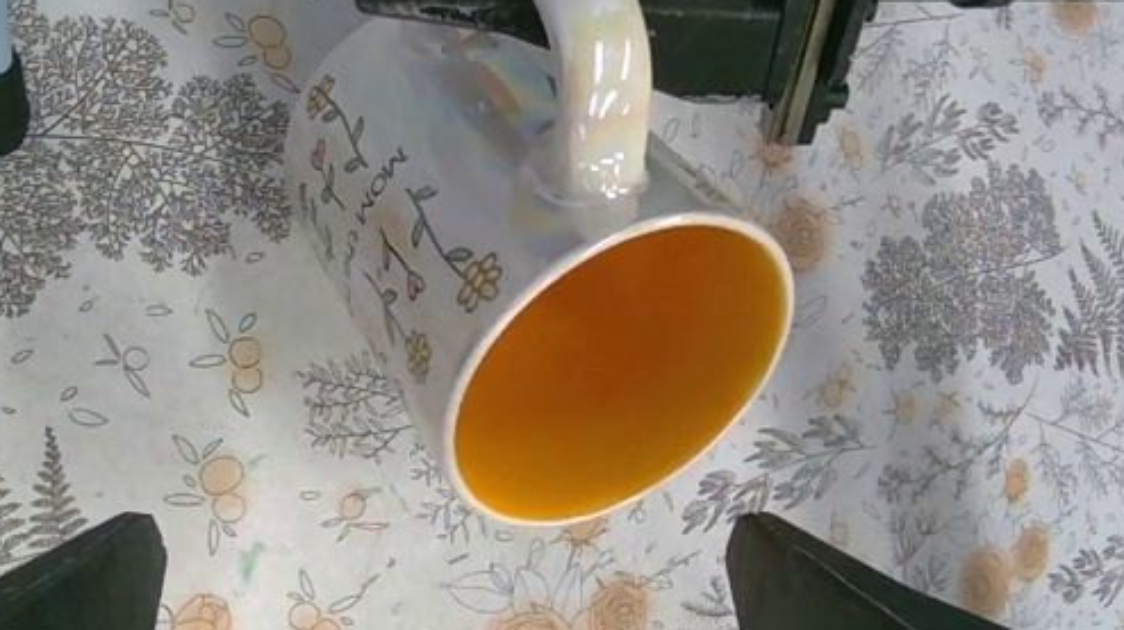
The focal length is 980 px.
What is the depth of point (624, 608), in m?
0.360
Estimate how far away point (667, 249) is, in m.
0.225
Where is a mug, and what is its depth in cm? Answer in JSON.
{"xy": [497, 292], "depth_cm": 18.6}
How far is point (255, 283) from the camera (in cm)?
29.0
